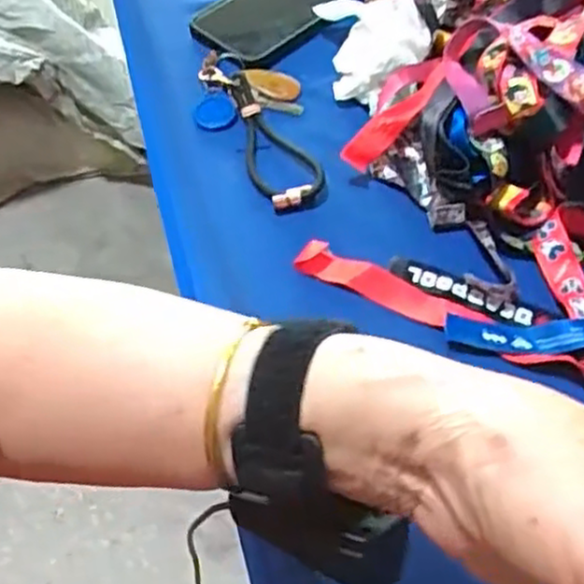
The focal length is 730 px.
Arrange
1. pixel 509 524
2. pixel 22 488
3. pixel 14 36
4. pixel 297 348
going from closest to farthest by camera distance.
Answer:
1. pixel 509 524
2. pixel 297 348
3. pixel 22 488
4. pixel 14 36

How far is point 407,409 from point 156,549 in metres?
0.952

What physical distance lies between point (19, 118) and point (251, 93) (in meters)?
0.901

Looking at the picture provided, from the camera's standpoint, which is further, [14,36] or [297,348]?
[14,36]

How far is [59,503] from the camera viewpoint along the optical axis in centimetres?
107.9

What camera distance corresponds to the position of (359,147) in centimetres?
48.2

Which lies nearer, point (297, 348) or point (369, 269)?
point (297, 348)

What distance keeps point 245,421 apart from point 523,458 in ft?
0.313

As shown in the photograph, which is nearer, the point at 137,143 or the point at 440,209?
the point at 440,209

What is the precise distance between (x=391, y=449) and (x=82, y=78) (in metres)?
1.252

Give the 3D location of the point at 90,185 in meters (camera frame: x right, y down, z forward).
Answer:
(-0.410, -0.215, 1.459)

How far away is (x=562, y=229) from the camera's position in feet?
1.511

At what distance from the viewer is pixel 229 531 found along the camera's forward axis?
1.006 metres

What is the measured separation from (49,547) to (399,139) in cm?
88.6

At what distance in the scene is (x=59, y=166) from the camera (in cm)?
140.8

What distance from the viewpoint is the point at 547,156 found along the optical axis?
45.2 centimetres

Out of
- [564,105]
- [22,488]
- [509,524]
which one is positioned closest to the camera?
[509,524]

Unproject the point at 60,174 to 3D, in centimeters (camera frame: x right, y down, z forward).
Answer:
(-45.9, -23.2, 142.0)

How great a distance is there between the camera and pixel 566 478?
7.64 inches

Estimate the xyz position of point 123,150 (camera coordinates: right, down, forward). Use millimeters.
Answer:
(-331, -276, 1416)

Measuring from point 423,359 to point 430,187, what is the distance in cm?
25.3

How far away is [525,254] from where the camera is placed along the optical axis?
46.3 cm

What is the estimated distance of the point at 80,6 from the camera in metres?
1.431
